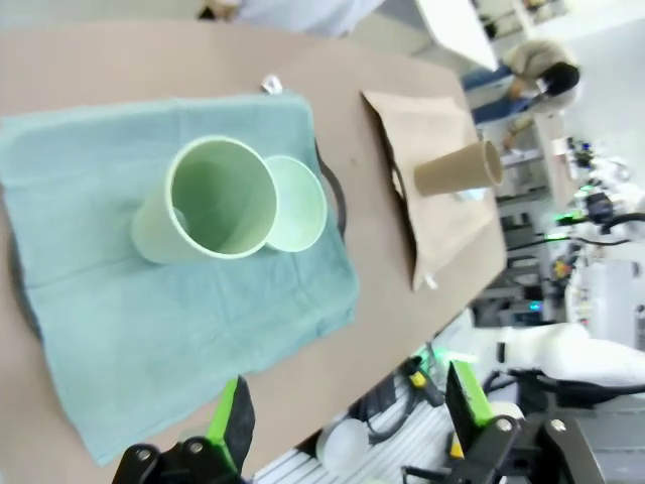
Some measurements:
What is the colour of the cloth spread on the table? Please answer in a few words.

Blue-green (teal)

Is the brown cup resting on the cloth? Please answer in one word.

No

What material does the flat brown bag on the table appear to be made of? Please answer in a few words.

Brown paper

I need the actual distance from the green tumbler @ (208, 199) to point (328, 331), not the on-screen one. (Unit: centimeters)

26.0 centimetres

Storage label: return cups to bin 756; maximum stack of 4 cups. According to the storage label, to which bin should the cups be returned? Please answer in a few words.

Bin 756

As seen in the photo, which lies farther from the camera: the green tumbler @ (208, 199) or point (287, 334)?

point (287, 334)

